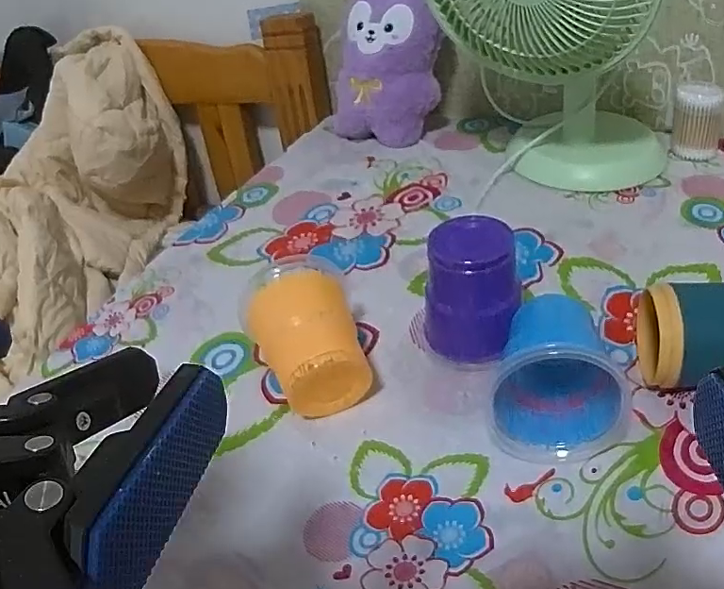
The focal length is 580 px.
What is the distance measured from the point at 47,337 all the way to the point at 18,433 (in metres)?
0.469

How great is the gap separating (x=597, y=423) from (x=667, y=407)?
0.052 m

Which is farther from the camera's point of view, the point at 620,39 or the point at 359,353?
the point at 620,39

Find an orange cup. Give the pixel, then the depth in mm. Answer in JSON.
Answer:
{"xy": [310, 341], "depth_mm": 333}

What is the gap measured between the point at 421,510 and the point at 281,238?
0.309 m

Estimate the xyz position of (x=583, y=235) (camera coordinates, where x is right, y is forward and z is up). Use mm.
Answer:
(186, 462, 47)

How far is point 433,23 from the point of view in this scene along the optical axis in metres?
0.593

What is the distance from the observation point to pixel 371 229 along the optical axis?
1.707ft

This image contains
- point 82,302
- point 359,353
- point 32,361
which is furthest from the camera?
point 82,302

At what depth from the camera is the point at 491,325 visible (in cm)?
34.4

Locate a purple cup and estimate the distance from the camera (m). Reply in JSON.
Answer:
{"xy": [469, 286], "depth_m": 0.332}

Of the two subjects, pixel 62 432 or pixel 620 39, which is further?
pixel 620 39

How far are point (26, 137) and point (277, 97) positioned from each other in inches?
21.46

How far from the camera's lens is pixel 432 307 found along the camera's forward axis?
1.175 feet

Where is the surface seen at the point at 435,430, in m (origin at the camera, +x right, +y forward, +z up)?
(0.041, 0.333, -0.080)

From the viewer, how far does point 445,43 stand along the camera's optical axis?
66.7cm

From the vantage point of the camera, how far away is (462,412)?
0.341m

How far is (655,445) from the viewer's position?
28.9 centimetres

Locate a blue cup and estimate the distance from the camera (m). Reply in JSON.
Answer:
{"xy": [554, 376], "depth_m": 0.336}

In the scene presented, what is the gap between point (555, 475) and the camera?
0.955ft
